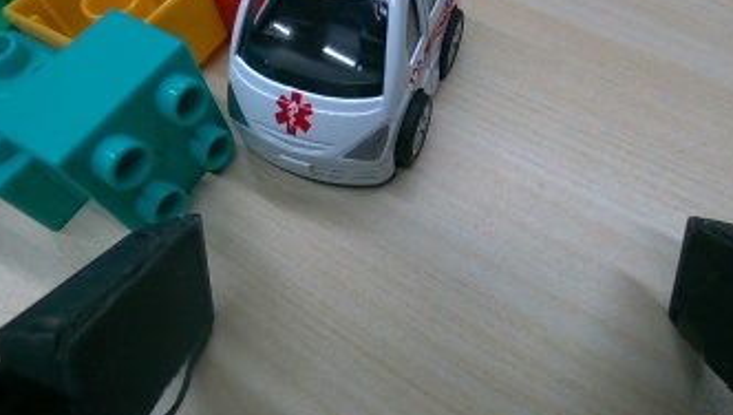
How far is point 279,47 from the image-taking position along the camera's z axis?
0.10 metres

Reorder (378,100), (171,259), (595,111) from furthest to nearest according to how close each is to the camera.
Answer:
1. (595,111)
2. (378,100)
3. (171,259)

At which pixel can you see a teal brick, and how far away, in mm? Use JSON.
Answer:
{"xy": [96, 118], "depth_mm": 84}

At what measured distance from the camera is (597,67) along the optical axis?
123 millimetres

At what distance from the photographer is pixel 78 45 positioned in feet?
0.30

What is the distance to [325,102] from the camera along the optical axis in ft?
0.31

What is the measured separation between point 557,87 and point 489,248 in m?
0.05

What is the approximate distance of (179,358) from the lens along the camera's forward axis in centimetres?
7.7

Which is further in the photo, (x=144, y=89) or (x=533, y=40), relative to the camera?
(x=533, y=40)

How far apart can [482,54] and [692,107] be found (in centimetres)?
5.5

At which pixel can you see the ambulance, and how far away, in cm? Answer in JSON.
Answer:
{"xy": [352, 58], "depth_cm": 9.3}

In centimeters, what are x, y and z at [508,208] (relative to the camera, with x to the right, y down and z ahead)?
(3.2, 0.0, 10.6)

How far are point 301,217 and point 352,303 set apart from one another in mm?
23

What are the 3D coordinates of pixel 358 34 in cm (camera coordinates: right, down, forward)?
(-0.1, -3.3, 9.2)

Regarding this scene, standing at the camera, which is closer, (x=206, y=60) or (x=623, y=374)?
(x=623, y=374)

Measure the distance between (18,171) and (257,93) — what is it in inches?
1.90

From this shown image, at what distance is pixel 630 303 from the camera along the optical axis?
0.10m

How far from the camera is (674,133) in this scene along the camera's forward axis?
113 mm

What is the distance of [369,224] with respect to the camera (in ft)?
0.35
